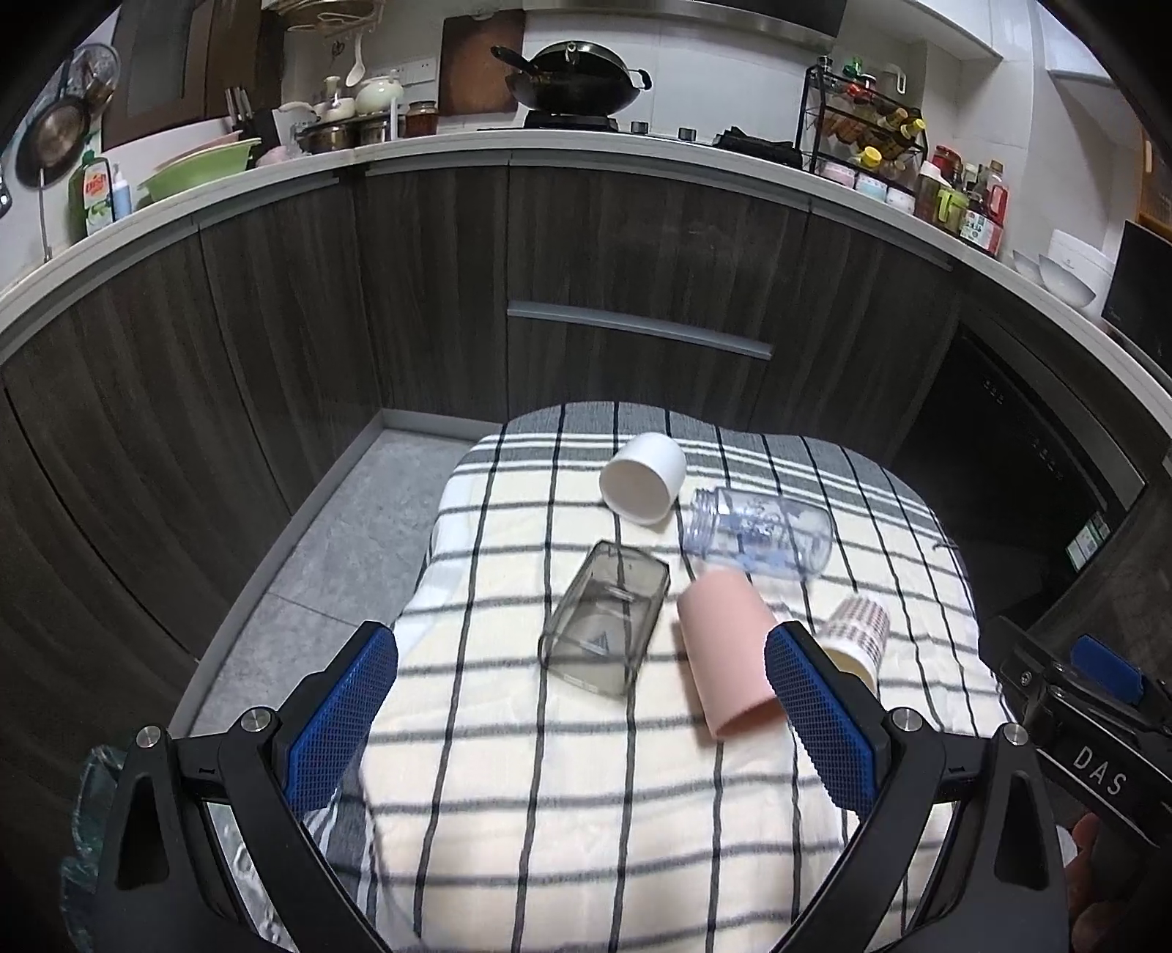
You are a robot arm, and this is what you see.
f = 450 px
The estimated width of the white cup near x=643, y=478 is 0.067 m.
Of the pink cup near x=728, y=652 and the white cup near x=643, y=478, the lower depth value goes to the pink cup.
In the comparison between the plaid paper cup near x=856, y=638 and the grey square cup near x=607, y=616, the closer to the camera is the plaid paper cup.
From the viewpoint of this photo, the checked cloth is 0.242 m away.
